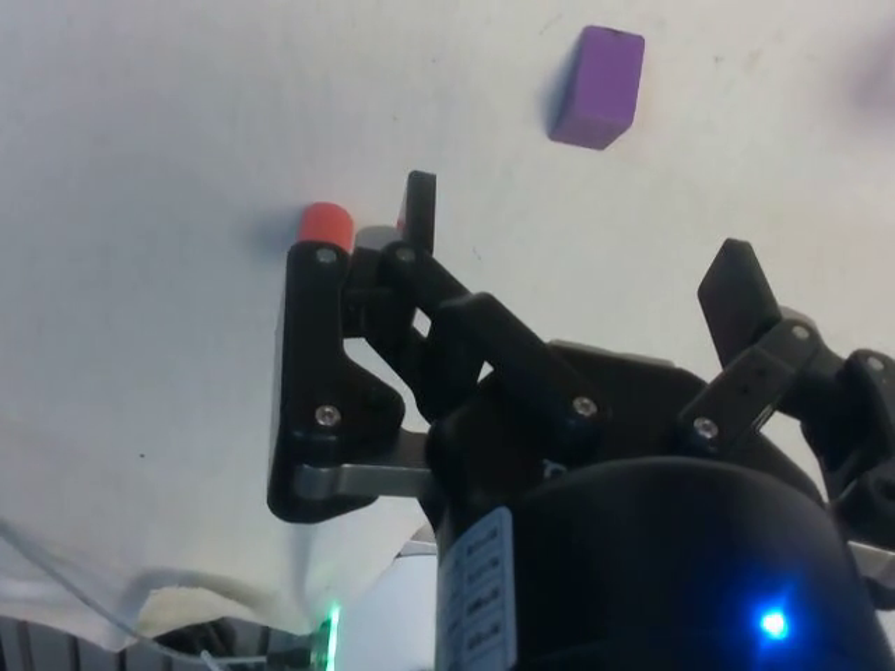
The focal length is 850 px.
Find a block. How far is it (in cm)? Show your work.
Position in the image: (597, 111)
Edge pixels: (585, 147), (622, 32)
Size in the image = √((622 - 585)² + (147 - 32)²) = 121 px
Actual size ≈ 5.5 cm
Distance = focal length × actual size / size in the image = 850 × 5.5 / 121 = 38.6 cm
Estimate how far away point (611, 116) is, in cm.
38.7
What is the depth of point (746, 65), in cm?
40.3
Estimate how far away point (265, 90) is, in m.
0.408
